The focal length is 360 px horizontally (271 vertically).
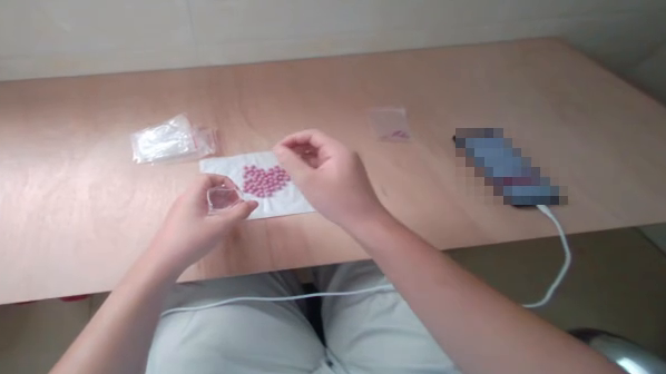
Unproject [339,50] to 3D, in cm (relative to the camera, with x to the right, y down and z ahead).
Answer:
(1.9, -36.9, 71.8)

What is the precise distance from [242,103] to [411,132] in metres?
0.297

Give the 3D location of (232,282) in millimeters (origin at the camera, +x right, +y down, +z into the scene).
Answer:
(-135, 165, 507)

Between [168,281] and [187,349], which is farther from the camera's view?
[187,349]

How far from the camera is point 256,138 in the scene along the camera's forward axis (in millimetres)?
578

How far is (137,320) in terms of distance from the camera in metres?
0.317

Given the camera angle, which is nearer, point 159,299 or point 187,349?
point 159,299

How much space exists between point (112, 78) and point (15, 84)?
7.16 inches

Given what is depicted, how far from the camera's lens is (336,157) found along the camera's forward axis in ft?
1.163

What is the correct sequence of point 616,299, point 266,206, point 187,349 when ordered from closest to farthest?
point 187,349, point 266,206, point 616,299

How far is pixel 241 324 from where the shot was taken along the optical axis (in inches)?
17.99

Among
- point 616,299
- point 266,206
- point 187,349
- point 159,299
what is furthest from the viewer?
point 616,299

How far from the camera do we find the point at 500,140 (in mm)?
665

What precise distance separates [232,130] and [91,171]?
9.23 inches

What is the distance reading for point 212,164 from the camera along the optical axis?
534mm

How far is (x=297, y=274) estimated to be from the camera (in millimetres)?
645

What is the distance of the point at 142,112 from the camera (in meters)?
0.565

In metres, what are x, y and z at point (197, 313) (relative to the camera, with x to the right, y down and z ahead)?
(-0.166, 0.201, 0.463)

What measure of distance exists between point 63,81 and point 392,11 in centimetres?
64.9

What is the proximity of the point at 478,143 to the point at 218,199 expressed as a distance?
0.434 meters

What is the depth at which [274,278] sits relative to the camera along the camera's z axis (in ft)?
1.883

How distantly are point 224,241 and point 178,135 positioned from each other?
0.728ft
